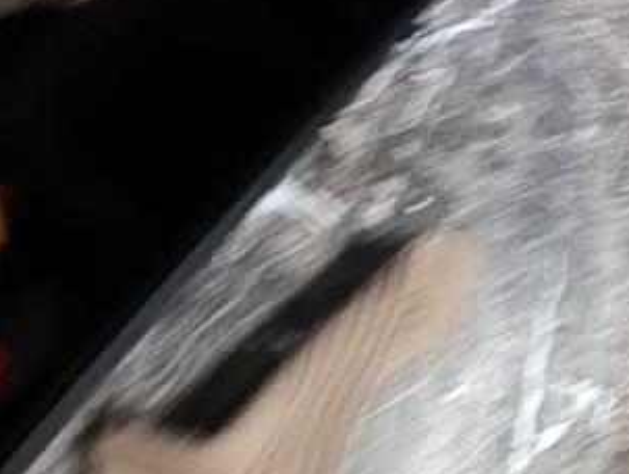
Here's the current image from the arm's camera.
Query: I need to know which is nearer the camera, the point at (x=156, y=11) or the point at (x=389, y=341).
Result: The closer one is the point at (x=156, y=11).
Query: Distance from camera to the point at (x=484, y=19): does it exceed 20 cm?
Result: yes
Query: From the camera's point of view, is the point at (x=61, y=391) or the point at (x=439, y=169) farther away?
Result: The point at (x=439, y=169) is more distant.
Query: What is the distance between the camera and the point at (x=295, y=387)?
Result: 24.6 cm, roughly.
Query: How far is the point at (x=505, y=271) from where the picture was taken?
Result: About 31.5 cm from the camera.
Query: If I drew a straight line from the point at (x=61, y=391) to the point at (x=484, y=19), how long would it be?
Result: About 27.2 cm.
